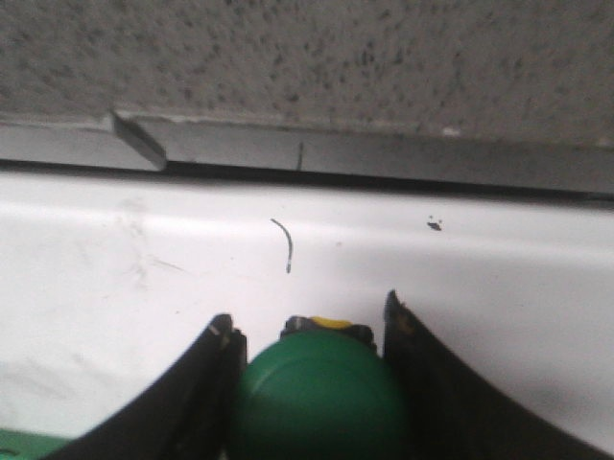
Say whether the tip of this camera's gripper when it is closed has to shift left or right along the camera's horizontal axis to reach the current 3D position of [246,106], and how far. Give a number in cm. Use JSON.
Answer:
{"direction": "left", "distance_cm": 2.0}

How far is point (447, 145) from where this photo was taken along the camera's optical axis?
14.4 centimetres

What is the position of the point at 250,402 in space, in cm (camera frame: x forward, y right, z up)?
(9.3, -1.0, -3.6)

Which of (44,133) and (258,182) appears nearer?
(44,133)

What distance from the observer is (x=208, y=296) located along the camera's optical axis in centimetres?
22.8

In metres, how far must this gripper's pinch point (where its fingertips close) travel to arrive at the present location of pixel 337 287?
0.108

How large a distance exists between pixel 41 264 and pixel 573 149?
23.5 cm

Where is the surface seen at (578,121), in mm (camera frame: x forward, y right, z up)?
(134, 77, 27)

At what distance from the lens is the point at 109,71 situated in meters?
0.147

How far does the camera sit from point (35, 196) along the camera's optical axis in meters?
0.245

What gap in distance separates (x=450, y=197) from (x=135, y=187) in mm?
156

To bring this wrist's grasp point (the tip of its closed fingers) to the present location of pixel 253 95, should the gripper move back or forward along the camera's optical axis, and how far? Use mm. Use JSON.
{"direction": "forward", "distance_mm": 26}

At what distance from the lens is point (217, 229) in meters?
0.234

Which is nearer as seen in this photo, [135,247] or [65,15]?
[65,15]

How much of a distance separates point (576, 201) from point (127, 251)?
21.6cm

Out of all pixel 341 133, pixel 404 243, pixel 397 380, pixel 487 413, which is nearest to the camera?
pixel 487 413

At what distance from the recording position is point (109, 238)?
0.778 ft

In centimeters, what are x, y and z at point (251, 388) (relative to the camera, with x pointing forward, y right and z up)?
(9.5, -1.0, -3.4)

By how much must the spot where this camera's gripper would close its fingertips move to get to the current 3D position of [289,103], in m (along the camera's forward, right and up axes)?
(0.024, -0.007, 0.066)

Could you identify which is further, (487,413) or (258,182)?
(258,182)

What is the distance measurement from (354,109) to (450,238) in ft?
0.357

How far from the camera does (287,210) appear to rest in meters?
0.233

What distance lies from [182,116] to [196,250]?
0.335 feet

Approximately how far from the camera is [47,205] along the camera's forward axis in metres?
0.243

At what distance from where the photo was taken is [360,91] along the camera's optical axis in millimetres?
140

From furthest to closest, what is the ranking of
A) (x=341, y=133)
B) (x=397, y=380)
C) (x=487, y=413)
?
(x=341, y=133), (x=397, y=380), (x=487, y=413)

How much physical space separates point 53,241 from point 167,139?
11.7 cm
